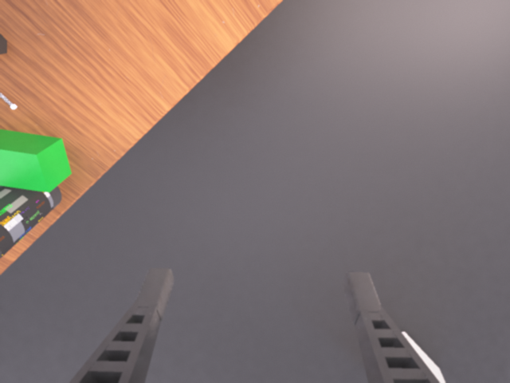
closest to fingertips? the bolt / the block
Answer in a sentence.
If you compare the bolt and the block, the one nearest the gripper jaws is the block.

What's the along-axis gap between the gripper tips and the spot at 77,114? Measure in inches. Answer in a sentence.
The axial distance from the jaws to the spot at 77,114 is 7.4 inches.

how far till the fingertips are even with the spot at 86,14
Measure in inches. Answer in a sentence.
In the gripper's forward direction, the gap from the tips to the spot at 86,14 measures 7.5 inches.

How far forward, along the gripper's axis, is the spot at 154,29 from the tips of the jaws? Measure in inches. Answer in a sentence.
To be level with the spot at 154,29, the gripper must still advance 7.3 inches.

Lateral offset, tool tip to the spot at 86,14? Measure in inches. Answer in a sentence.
The arm's lateral step to align the jaws with the spot at 86,14 is 5.5 inches to the left.

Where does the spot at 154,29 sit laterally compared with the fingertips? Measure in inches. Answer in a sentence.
Seen from the wrist camera, the spot at 154,29 is offset from the fingertips by 3.4 inches to the left.

